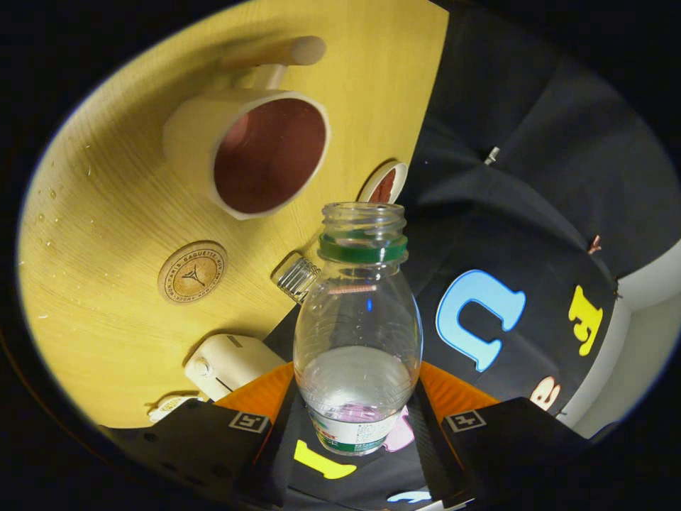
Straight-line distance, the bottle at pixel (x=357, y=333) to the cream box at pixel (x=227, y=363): 11.8 inches.
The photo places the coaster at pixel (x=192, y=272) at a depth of 8.6 inches.
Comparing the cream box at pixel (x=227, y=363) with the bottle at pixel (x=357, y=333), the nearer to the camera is the bottle.
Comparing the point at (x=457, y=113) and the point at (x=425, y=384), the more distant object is the point at (x=457, y=113).
